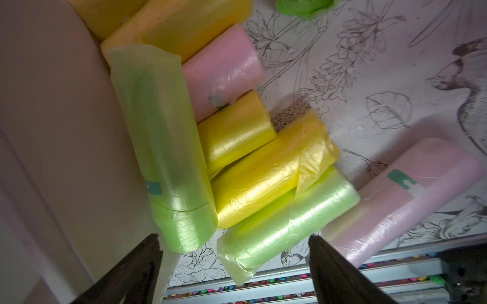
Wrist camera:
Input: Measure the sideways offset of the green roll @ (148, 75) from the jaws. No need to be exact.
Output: left 5 centimeters
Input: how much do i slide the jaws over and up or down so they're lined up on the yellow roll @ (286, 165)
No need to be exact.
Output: right 5 centimeters, then up 1 centimeter
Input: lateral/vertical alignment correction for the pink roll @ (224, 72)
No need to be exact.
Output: left 1 centimeter, then up 8 centimeters
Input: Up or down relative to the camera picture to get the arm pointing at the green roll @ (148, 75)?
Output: up
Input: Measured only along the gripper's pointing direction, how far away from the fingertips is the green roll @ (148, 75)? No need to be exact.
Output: 5 centimeters
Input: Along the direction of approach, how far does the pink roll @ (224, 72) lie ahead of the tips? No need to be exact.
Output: 9 centimeters
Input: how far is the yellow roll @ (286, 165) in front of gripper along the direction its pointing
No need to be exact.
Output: 7 centimeters
